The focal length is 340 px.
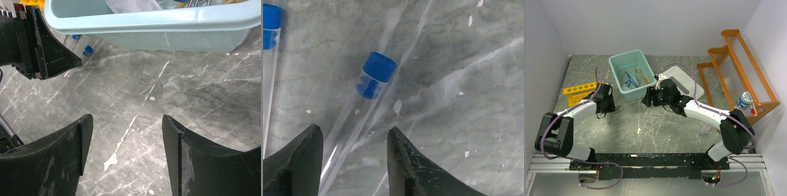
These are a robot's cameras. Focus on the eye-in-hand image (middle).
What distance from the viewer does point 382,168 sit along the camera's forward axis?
6.95 inches

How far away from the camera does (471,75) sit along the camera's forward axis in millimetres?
167

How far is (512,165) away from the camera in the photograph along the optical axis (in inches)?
7.63

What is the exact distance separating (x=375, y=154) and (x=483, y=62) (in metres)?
0.070

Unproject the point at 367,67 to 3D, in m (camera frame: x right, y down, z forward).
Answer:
(-0.012, -0.013, 0.148)

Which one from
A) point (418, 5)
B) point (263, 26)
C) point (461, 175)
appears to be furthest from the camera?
point (461, 175)

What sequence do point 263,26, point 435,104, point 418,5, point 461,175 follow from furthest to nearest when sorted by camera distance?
point 461,175, point 435,104, point 418,5, point 263,26

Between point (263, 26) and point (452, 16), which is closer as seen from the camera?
point (263, 26)

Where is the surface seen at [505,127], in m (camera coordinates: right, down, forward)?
(0.059, 0.016, 0.183)

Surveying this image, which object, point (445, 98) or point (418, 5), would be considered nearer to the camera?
point (418, 5)

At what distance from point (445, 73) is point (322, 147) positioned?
0.068 metres

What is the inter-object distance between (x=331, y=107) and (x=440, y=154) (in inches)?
2.50

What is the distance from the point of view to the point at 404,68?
0.519 ft

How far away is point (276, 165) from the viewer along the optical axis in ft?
0.310

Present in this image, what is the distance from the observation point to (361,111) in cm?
16.2

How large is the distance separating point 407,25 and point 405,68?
20 millimetres

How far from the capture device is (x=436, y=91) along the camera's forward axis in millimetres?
166

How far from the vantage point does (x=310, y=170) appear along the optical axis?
11.9 cm

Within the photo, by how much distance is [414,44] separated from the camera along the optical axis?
15.5cm

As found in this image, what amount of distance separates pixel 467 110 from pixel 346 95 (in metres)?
0.062

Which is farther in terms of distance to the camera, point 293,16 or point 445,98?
point 445,98

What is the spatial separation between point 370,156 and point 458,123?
0.157 ft

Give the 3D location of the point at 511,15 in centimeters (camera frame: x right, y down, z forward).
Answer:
(5.4, -3.8, 16.0)
